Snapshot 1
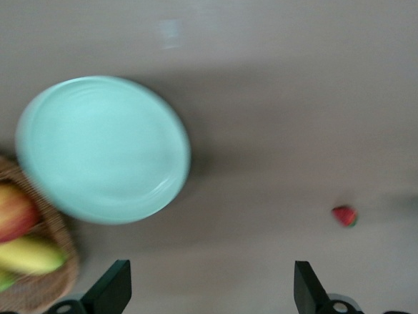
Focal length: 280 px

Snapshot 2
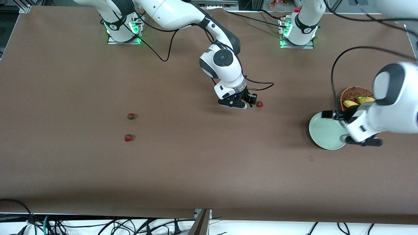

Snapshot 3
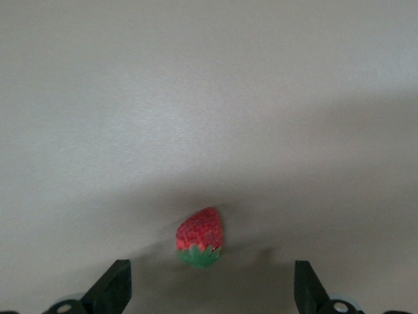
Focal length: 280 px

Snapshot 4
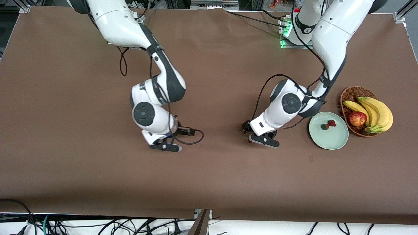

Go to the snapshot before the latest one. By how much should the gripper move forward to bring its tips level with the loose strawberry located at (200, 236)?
6 mm

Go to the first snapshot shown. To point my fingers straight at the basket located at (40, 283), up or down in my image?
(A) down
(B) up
(A)

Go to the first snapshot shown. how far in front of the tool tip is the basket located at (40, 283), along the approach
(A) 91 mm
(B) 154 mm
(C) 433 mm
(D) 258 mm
(D)

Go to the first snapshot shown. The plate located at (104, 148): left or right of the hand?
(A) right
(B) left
(B)

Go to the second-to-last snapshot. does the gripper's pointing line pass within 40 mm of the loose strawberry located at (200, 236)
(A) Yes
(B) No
(A)

